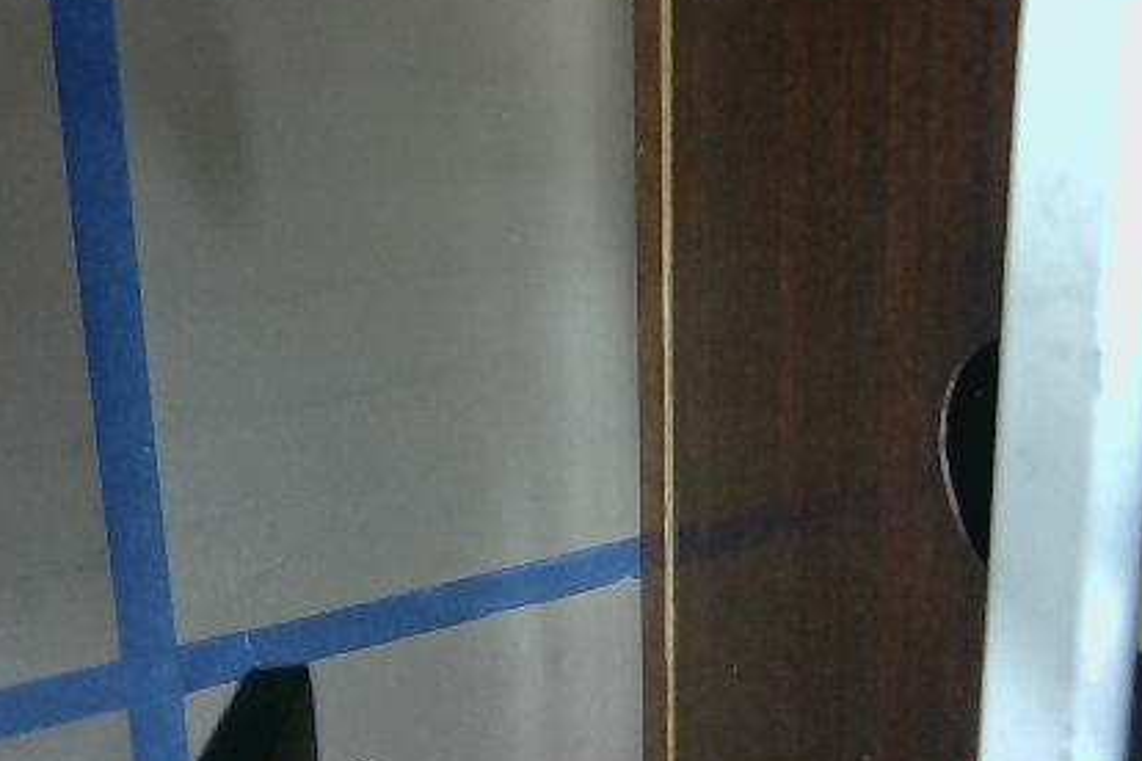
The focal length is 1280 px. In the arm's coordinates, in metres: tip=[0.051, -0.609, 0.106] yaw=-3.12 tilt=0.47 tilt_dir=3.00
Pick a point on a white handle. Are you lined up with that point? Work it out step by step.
White handle: at (1088, 337)
Spot straight below the gripper: (419, 431)
Gap right in the picture ≈ 0.012 m
Gap up in the picture ≈ 0.055 m
Picture right, in the arm's axes = (cos(yaw), sin(yaw)) = (cos(-3.12), sin(-3.12)) = (-1.000, -0.022)
Picture up, in the arm's axes = (-sin(yaw), cos(yaw)) = (0.022, -1.000)
Move = gap right × picture right + gap up × picture up = 0.012 × (-1.000, -0.022) + 0.055 × (0.022, -1.000) = (-0.011, -0.055) m
New position = tip + move = (0.051, -0.609) + (-0.011, -0.055) = (0.040, -0.664) m
Distance to move = √((-0.011)² + (-0.055)²) = 0.056 m
Lined up (within 0.02 m)? 0.056 ≥ 0.02, so no
